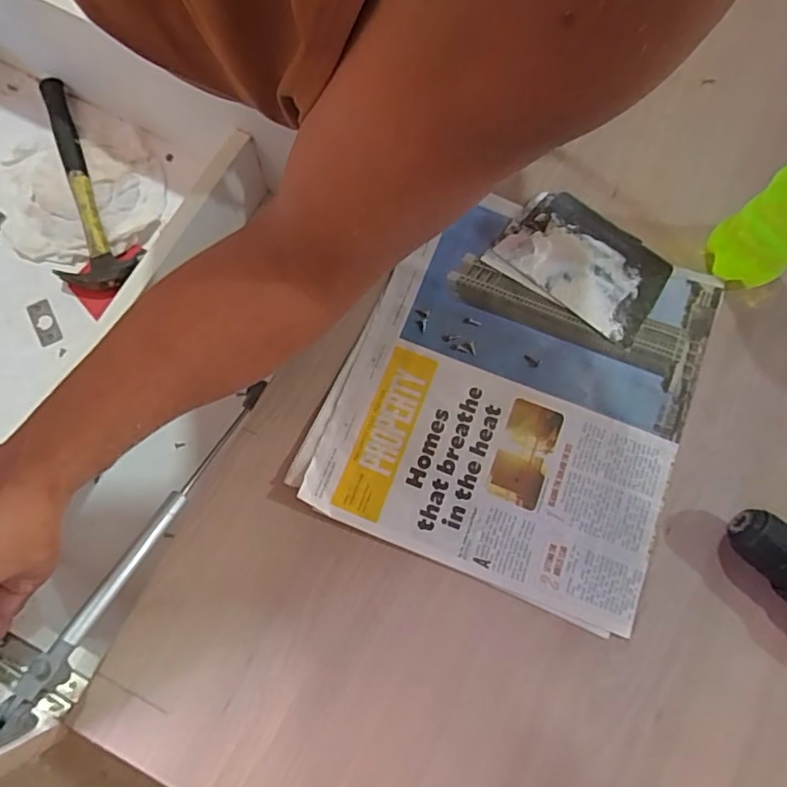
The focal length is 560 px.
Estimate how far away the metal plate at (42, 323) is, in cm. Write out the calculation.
Edge pixels: (35, 302), (53, 344)
True size ≈ 5.5 cm
Apparent size = √((53 − 35)² + (344 − 302)²) = 46 px
Depth = focal length × true size ÷ apparent size = 560 × 5.5 ÷ 46 = 67.0 cm
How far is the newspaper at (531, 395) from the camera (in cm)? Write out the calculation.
Edge pixels: (314, 422), (648, 564)
True size ≈ 30.0 cm
Apparent size = √((648 − 314)² + (564 − 422)²) = 363 px
Depth = focal length × true size ÷ apparent size = 560 × 30.0 ÷ 363 = 46.3 cm
